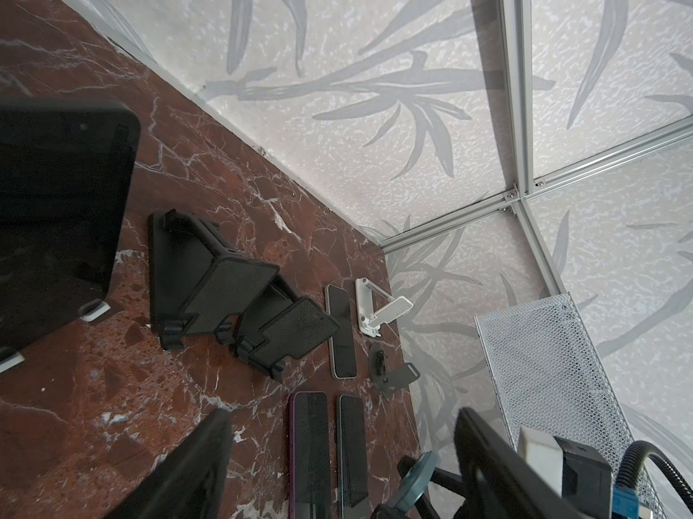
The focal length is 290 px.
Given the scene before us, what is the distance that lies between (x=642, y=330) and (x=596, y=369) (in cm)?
13.6

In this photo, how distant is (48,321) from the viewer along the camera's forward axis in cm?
17.9

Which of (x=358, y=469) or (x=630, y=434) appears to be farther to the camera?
(x=630, y=434)

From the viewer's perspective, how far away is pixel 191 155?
0.350 meters

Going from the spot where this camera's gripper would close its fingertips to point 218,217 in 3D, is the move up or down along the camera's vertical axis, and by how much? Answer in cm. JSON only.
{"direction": "up", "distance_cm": 9.9}

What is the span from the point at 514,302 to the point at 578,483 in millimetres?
579

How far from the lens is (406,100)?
48.3 centimetres

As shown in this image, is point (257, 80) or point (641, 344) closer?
point (257, 80)

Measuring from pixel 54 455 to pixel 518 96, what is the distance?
2.089 ft

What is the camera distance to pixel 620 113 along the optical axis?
0.569m

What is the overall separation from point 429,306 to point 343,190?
1.246 feet

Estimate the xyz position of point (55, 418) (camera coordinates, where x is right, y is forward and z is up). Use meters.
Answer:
(-0.191, 0.189, -0.098)

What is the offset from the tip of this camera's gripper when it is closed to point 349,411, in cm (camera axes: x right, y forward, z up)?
(0.6, 36.3, -17.1)

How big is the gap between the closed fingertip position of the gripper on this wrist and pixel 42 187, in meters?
0.155

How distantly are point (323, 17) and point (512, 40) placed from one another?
245mm

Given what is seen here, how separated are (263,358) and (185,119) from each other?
29.0cm

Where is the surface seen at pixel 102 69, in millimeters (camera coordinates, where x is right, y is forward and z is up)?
(-243, 287, 177)

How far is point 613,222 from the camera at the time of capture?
63.8cm

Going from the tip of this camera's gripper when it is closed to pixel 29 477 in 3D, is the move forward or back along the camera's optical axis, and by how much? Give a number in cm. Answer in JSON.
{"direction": "forward", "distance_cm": 7.9}

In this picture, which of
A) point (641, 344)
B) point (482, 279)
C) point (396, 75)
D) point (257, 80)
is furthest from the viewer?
point (482, 279)

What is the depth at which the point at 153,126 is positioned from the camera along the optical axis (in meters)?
0.317

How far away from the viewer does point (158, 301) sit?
0.850ft

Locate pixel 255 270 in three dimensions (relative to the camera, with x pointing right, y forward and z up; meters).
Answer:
(-0.080, 0.253, -0.009)

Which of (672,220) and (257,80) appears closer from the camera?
(257,80)

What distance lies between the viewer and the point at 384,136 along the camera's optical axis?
21.24 inches

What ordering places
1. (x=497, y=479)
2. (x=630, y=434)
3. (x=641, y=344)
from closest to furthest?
(x=497, y=479) < (x=630, y=434) < (x=641, y=344)

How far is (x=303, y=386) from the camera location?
402 mm
